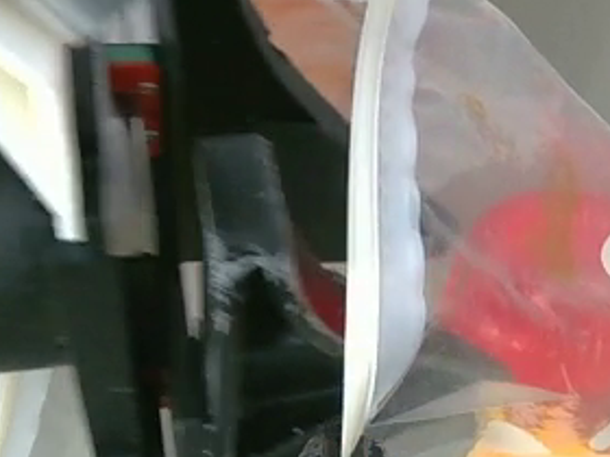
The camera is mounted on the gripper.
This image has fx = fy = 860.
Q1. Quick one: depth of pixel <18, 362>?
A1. 16.3 cm

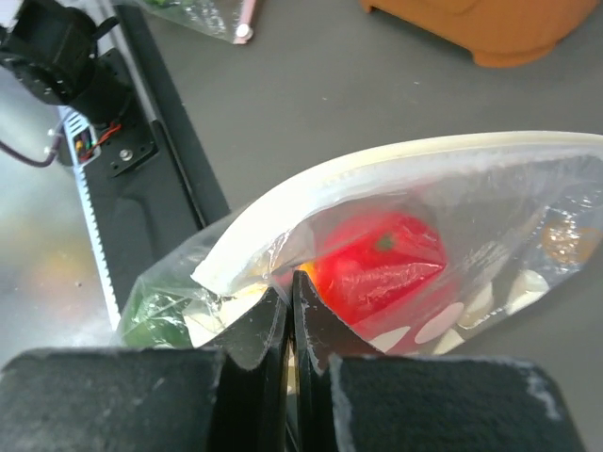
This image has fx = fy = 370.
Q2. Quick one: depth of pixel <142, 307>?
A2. 37.1 cm

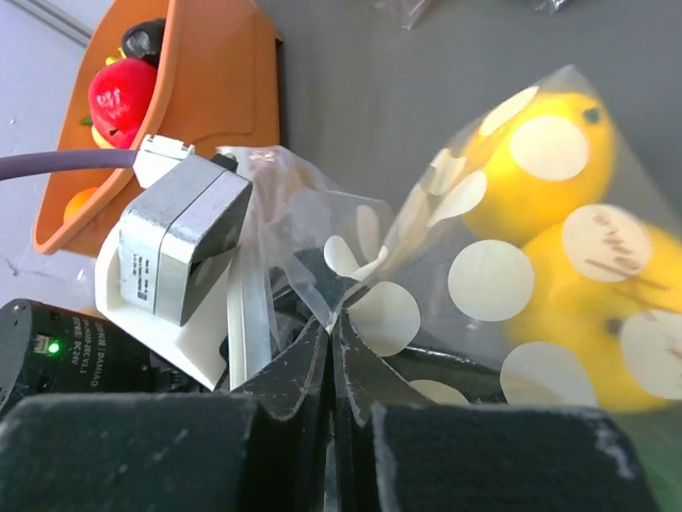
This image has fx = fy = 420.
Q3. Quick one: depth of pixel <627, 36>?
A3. 27.1 cm

